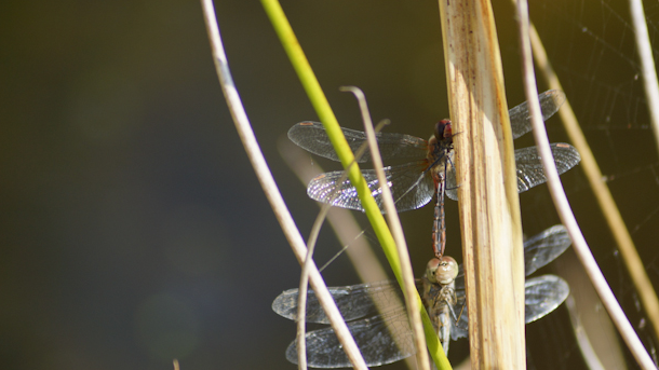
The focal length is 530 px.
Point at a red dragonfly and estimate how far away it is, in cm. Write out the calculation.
Location: (424, 165)
Edge pixels: (311, 180), (575, 150)
Size in pixels = sqrt((575 - 311)^2 + (180 - 150)^2) = 266 px
Real size ≈ 5.3 cm
Depth = focal length * real size / size in pixels = 530 * 5.3 / 266 = 10.6 cm
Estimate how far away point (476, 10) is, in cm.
5.8
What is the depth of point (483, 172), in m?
0.06
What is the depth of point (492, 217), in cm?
5.8
